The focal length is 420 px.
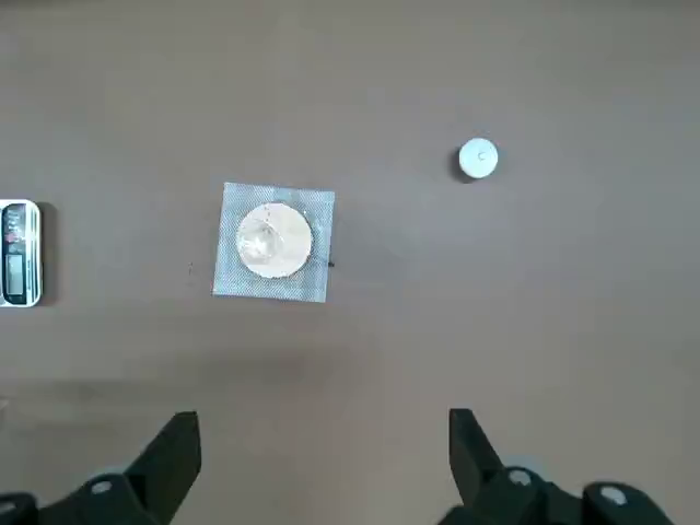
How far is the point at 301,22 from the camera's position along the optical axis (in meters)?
0.599

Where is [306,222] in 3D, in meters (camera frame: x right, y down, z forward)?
(-0.050, -0.047, 0.473)

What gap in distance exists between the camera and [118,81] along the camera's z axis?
599 millimetres

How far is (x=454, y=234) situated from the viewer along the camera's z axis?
60.5 centimetres

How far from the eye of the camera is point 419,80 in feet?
1.970

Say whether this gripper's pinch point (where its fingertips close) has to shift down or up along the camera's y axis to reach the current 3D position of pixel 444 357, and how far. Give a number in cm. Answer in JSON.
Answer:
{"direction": "down", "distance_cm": 7.9}

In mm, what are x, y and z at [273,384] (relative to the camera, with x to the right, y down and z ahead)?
(-112, 173, 610)

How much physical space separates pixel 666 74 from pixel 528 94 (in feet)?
0.649

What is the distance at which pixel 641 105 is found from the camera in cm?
60.1

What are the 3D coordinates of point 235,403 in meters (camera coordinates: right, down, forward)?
(-0.167, 0.201, 0.610)

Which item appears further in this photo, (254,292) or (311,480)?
(311,480)

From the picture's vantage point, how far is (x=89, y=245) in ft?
1.983

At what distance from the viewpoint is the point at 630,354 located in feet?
1.995

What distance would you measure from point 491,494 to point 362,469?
57.7 cm

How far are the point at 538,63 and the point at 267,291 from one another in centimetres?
49.6

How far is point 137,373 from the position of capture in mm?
609

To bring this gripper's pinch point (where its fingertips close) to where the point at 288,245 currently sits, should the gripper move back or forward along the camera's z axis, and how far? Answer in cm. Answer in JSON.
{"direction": "forward", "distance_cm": 31.3}

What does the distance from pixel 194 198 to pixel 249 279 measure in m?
0.201

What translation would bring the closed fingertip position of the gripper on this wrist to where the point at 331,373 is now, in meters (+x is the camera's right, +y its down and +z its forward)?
(-0.019, 0.103, 0.454)

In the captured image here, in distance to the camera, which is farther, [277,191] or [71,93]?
[71,93]

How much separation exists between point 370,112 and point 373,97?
21 millimetres

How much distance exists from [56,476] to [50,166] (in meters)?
0.448

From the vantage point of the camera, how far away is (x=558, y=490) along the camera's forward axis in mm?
101

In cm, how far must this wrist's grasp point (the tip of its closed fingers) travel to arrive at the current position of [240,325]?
47.8

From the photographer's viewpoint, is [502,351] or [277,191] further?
[502,351]
